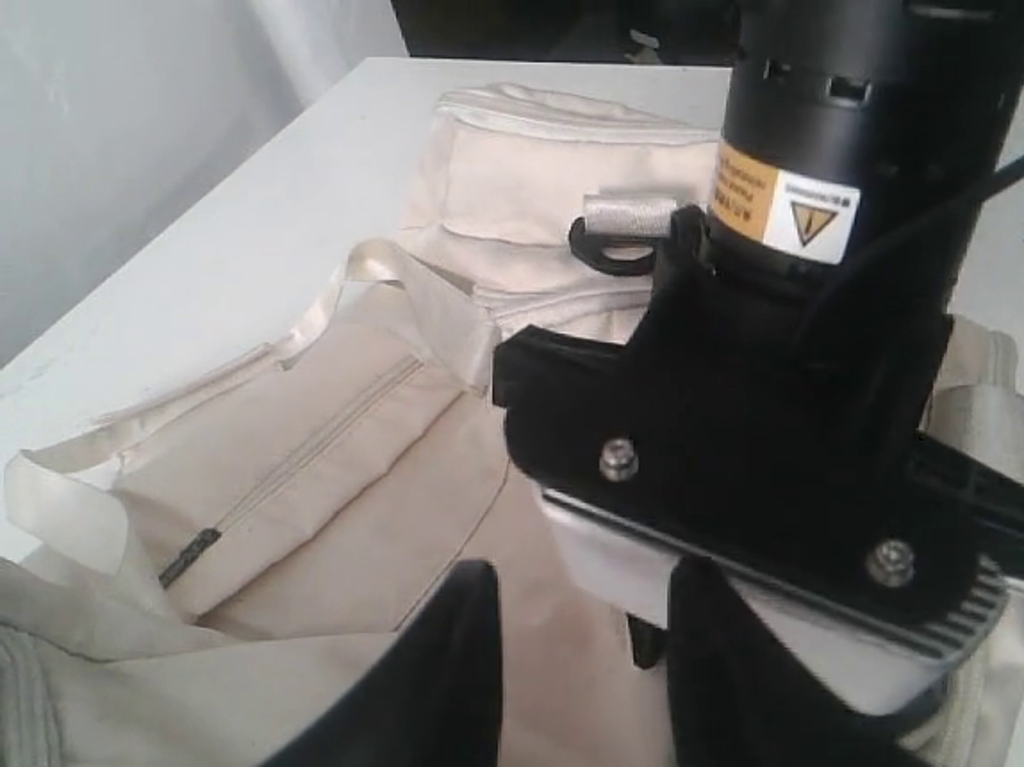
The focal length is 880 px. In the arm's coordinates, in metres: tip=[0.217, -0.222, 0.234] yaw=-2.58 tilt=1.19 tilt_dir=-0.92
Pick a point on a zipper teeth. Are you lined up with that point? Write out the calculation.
Zipper teeth: at (304, 455)
Spot straight below the gripper: below the image
Offset right in the image: about -0.192 m
Offset up in the image: about 0.259 m
Image right, in the arm's axes = (cos(yaw), sin(yaw)) = (cos(-2.58), sin(-2.58)) = (-0.846, -0.533)
Image up, in the arm's axes = (-sin(yaw), cos(yaw)) = (0.533, -0.846)
Move = offset right * image right + offset up * image up = -0.192 * (-0.846, -0.533) + 0.259 * (0.533, -0.846) = (0.300, -0.117) m
Target = tip + move = (0.217, -0.222) + (0.300, -0.117) = (0.517, -0.339) m
Distance to move = sqrt(0.300^2 + (-0.117)^2) = 0.322 m
Lined up (within 0.02 m)? 0.322 >= 0.02, so no
